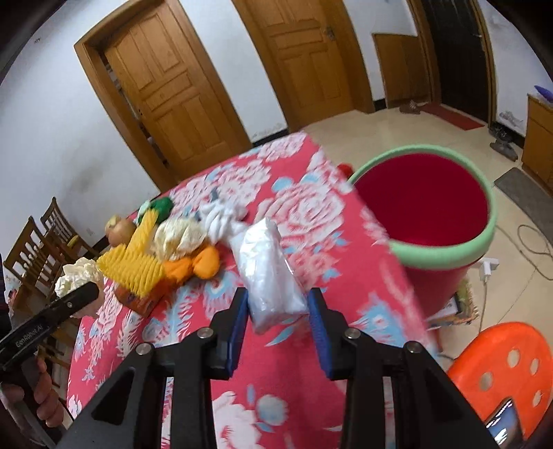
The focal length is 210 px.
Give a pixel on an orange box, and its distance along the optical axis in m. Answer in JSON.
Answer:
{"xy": [137, 300], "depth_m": 0.208}

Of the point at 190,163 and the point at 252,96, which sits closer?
the point at 252,96

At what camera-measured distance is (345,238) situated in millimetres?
204

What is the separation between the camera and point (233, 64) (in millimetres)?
1231

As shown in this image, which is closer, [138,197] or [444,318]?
[444,318]

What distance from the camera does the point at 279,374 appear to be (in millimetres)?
139

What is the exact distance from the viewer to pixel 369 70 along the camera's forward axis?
1.438 m

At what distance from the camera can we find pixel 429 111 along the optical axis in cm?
147.1

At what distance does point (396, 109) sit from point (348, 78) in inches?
23.88

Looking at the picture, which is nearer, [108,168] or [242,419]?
[242,419]

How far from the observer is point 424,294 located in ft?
0.791

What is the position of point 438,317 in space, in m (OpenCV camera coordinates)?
(0.324, 0.155, 0.314)

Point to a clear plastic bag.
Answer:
(268,273)

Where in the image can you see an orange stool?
[504, 365]

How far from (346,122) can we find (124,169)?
214.0cm

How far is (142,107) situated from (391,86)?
2.548 meters

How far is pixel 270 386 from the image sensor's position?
13.5cm

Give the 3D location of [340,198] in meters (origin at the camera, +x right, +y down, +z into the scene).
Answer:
(0.076, -0.050, 0.245)

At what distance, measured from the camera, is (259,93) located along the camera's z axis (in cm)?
145.6

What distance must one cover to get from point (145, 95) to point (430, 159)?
224.8 cm
